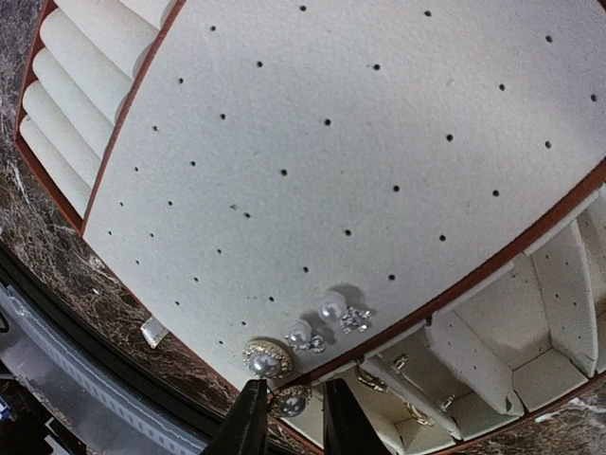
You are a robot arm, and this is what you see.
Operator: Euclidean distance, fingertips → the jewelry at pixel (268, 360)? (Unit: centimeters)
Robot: 1.7 cm
